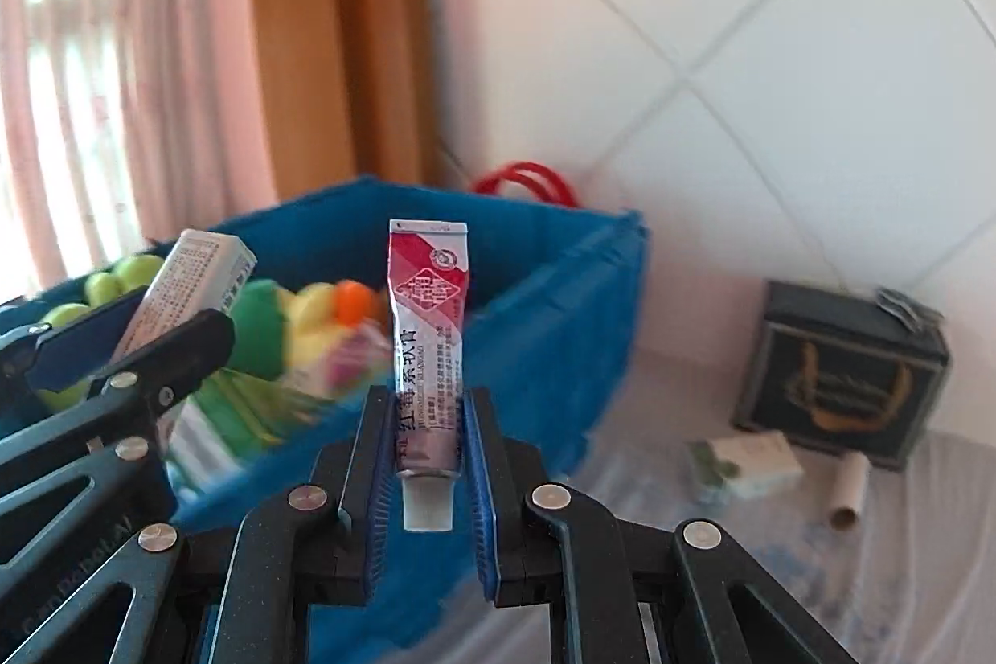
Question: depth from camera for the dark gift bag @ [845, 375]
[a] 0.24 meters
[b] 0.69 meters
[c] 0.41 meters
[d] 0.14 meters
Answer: [c] 0.41 meters

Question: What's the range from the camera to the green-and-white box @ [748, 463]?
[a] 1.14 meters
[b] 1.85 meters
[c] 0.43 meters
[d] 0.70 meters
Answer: [c] 0.43 meters

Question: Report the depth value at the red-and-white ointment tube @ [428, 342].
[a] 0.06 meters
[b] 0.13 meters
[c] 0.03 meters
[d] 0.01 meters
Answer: [b] 0.13 meters

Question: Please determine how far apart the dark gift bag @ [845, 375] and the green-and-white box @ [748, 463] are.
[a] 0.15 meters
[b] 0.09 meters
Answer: [a] 0.15 meters

